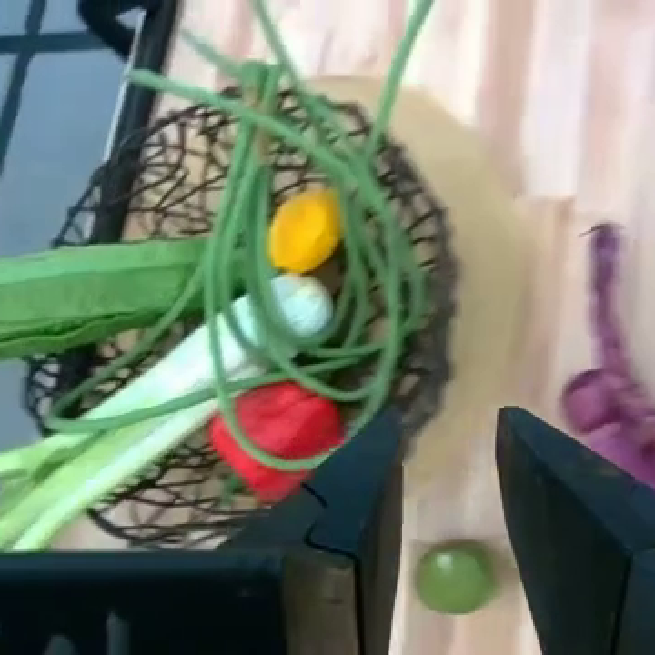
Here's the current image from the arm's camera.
Scanning the photo bottom row first and moving up, which gets encountered later, the red pepper at (288, 419) or the green lime?
The red pepper.
If the image were displayed upside down on a monitor, which of the red pepper at (288, 419) or the green lime would a viewer see further up the screen?
The green lime.
To swap the places of the red pepper at (288, 419) and the green lime, which way in the image must the red pepper at (288, 419) move, right or left?
Right.
Within the frame, could more equal-width items be lined up side by side to the right of the green lime than to its left?
No.
